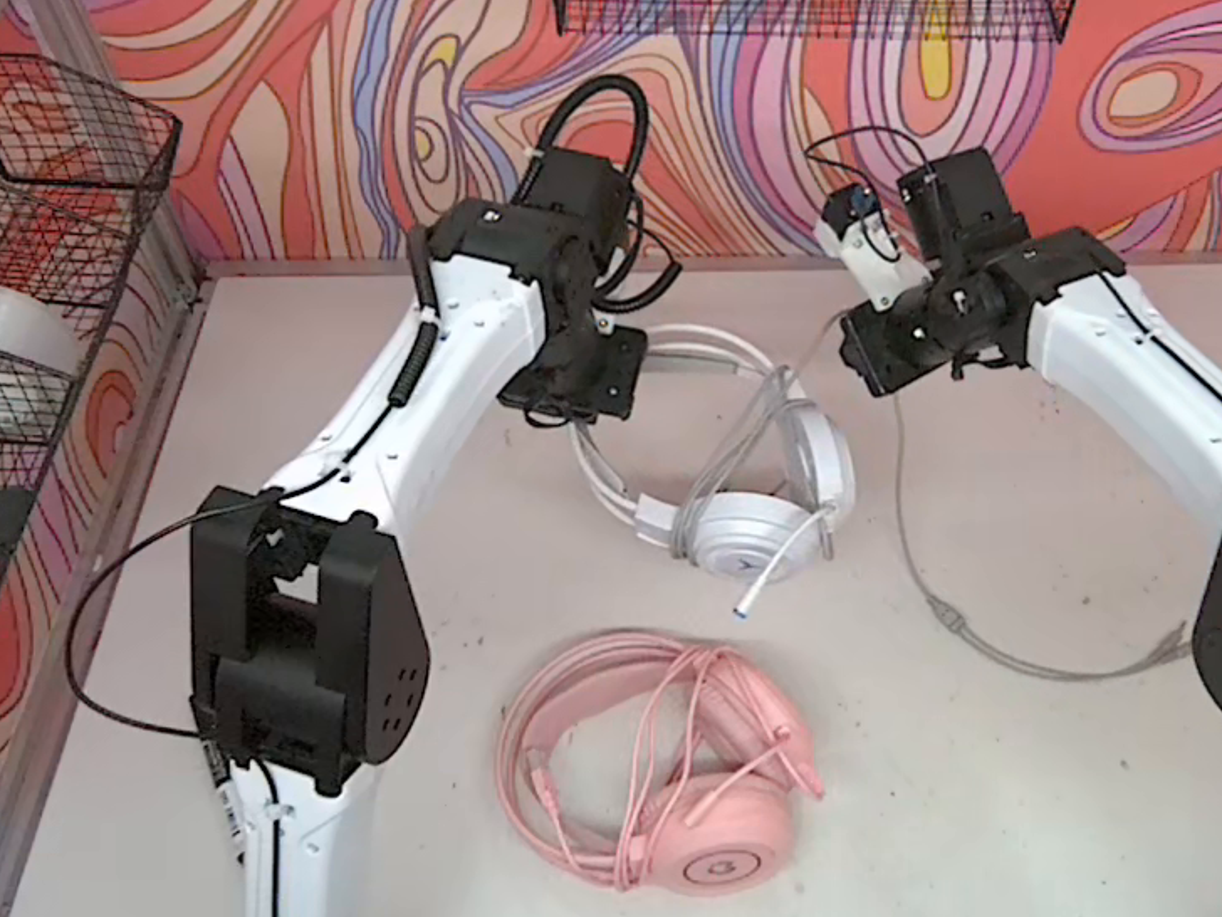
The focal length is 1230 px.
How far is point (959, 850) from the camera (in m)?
0.87
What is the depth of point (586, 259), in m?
0.71
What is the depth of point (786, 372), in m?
0.92
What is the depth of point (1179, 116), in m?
1.17
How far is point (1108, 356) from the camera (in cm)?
66.9
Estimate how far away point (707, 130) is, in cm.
117.7
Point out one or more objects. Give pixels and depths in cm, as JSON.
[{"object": "pink headphones", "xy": [744, 765], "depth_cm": 77.6}]
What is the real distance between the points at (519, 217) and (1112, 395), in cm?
34.1
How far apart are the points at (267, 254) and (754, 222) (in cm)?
50.3
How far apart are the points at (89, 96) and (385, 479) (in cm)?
47.7
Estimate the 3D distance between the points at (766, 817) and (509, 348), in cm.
36.6
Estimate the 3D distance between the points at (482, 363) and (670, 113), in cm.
58.9
